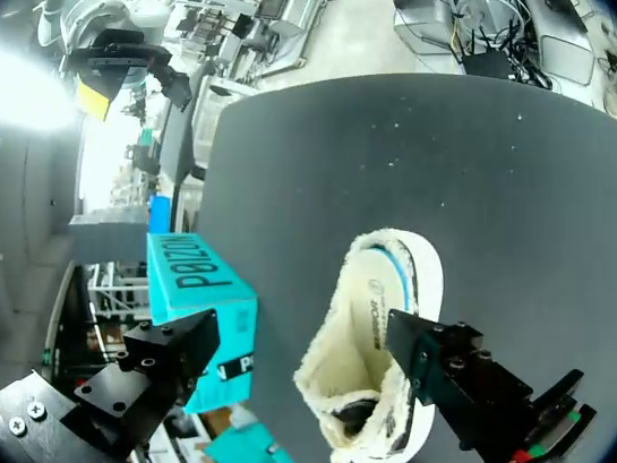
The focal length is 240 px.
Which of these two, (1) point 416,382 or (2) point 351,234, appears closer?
(1) point 416,382

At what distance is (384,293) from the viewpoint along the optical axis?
0.170 m

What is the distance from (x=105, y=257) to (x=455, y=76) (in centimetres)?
203.4

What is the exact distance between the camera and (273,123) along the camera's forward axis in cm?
37.9

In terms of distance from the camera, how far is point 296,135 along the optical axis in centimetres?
32.9

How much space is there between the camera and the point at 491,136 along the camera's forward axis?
142mm

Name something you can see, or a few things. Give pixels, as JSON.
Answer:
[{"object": "shoe", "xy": [375, 350]}]

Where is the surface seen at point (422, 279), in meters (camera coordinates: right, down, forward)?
(0.084, 0.035, 0.160)

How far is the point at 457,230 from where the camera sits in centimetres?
17.1

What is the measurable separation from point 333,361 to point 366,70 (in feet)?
4.468

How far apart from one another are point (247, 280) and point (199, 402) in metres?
0.282

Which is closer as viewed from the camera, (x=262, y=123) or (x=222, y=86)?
(x=262, y=123)

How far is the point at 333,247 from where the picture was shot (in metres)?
0.273

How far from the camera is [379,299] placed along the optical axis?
0.572 ft

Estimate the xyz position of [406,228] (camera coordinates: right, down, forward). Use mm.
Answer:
(90, -3, 207)

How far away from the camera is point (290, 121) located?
1.117 ft

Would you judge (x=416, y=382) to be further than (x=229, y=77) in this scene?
No

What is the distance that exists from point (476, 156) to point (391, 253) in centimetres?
11.1
